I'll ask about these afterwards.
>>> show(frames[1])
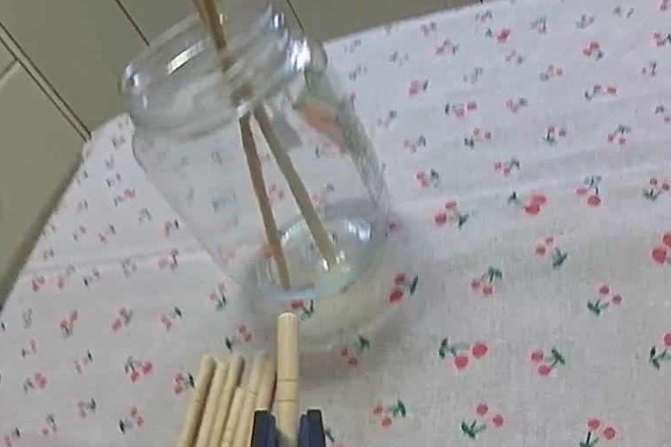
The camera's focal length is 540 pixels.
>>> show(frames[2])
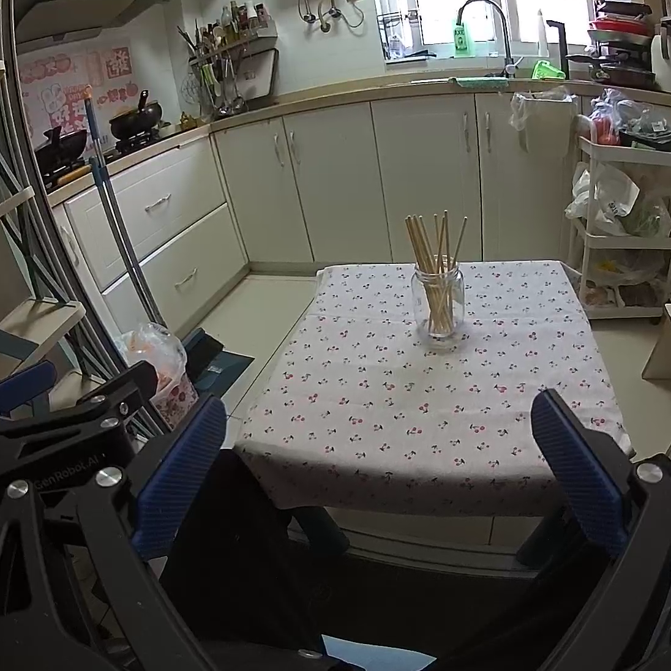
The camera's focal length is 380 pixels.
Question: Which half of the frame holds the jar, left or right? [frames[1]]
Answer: left

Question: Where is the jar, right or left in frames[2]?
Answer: right

